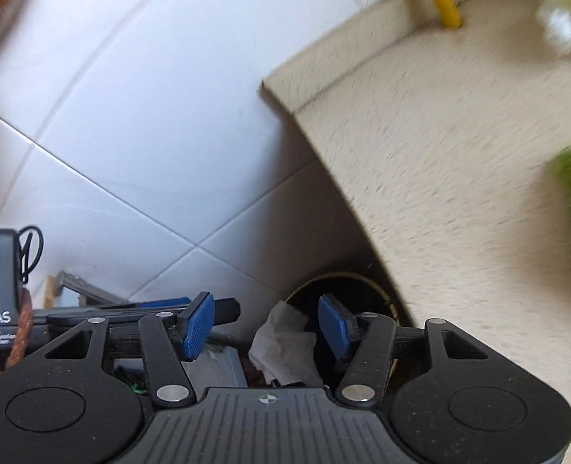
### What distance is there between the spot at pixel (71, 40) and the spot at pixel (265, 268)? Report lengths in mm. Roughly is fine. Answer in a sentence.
distance from the spot at pixel (71, 40) to the spot at pixel (265, 268) is roughly 389 mm

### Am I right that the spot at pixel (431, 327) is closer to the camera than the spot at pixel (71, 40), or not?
Yep.

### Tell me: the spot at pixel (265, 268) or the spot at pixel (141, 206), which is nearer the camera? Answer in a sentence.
Looking at the spot at pixel (265, 268) and the spot at pixel (141, 206), the camera sits closer to the spot at pixel (141, 206).

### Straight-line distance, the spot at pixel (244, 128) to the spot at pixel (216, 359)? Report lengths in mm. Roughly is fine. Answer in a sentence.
A string stretched from the spot at pixel (244, 128) to the spot at pixel (216, 359) would measure 447 mm.

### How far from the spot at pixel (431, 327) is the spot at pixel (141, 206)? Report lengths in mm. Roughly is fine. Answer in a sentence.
The direct distance between the spot at pixel (141, 206) and the spot at pixel (431, 327) works out to 323 mm.

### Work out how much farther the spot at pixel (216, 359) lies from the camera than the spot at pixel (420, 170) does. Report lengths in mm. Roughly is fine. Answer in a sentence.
Taking the spot at pixel (420, 170) as the reference, the spot at pixel (216, 359) is farther away by 380 mm.

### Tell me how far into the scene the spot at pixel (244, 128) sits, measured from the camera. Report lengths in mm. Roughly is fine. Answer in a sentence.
The camera is separated from the spot at pixel (244, 128) by 298 mm.

